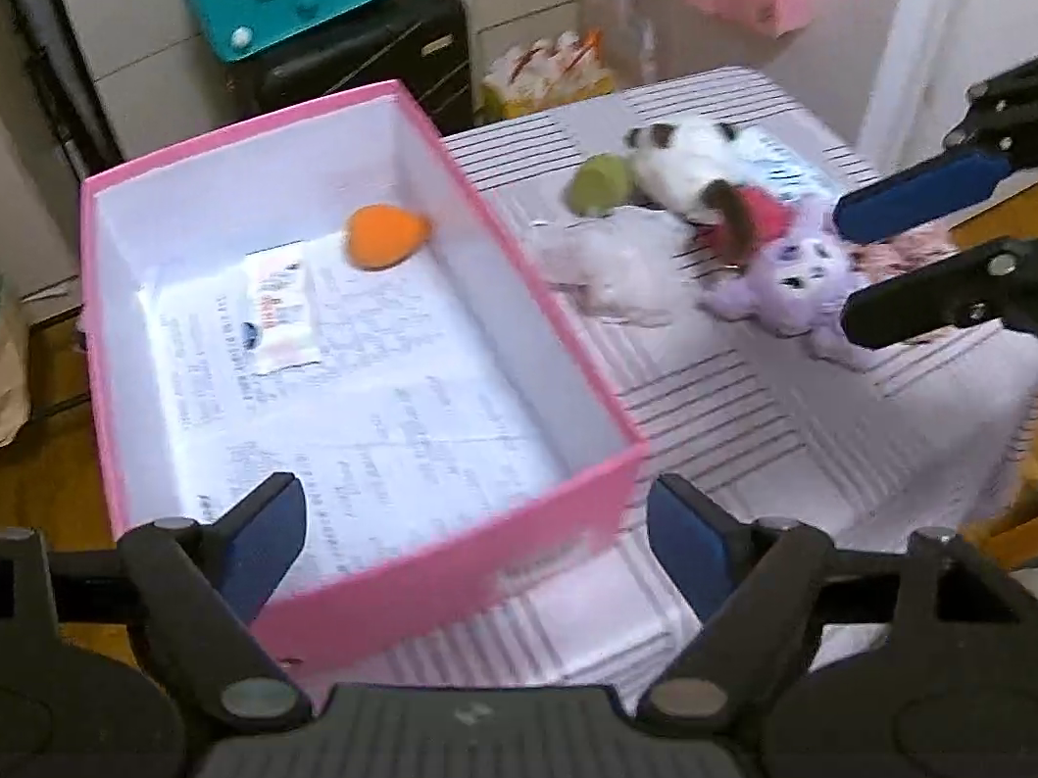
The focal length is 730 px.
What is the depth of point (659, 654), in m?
0.311
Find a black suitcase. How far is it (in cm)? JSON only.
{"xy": [410, 35], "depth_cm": 96.1}
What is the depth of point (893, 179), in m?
0.190
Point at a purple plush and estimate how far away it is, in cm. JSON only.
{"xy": [796, 288], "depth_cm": 40.5}
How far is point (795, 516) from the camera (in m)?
0.346
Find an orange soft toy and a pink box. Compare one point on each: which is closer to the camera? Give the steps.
Orange soft toy: pixel (382, 234), depth ≈ 44.8 cm
Pink box: pixel (459, 443), depth ≈ 38.2 cm
Compare the depths: 38.2 < 44.8
Closer to the camera: pink box
